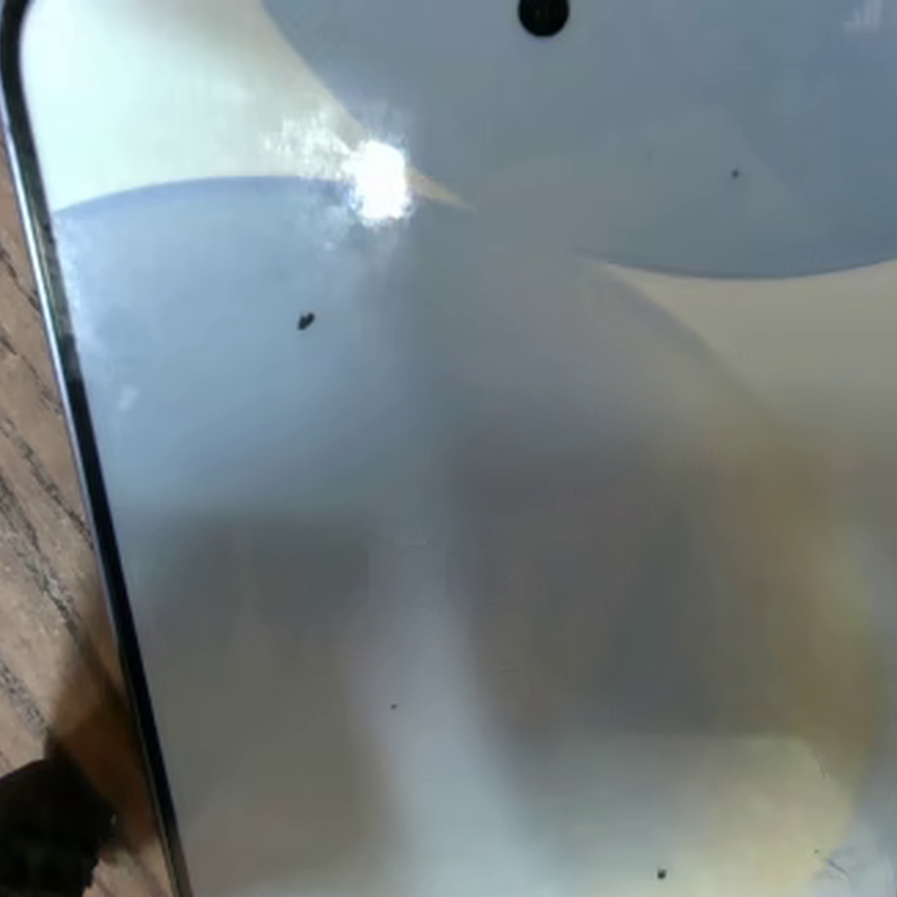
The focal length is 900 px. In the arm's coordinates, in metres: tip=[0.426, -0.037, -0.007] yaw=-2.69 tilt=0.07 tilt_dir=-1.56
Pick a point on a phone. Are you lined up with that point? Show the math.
Phone: pixel (554, 287)
Going straight down, the gripper lands at: (513, 812)
Error right in the picture ≈ 0.002 m
Error up in the picture ≈ 0.055 m
Picture right, in the arm's axes = (cos(yaw), sin(yaw)) = (cos(-2.69), sin(-2.69)) = (-0.900, -0.436)
Picture up, in the arm's axes = (-sin(yaw), cos(yaw)) = (0.436, -0.900)
Move = error right · picture right + error up · picture up = 0.002 · (-0.900, -0.436) + 0.055 · (0.436, -0.900) = (0.022, -0.050) m
Target = tip + move = (0.426, -0.037) + (0.022, -0.050) = (0.448, -0.087) m
Distance to move = √(0.022² + (-0.050)²) = 0.055 m
Lined up (within 0.02 m)? 0.055 ≥ 0.02, so no
